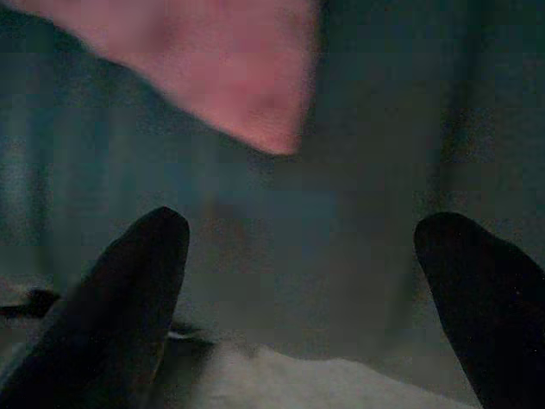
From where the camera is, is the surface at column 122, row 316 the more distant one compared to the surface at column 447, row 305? Nope.
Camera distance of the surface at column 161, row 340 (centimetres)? 7.7 cm.
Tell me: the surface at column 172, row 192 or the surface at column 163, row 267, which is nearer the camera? The surface at column 163, row 267.
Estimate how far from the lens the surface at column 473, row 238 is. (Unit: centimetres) 7.9 cm.
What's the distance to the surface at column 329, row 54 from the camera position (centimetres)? 12.0 cm.
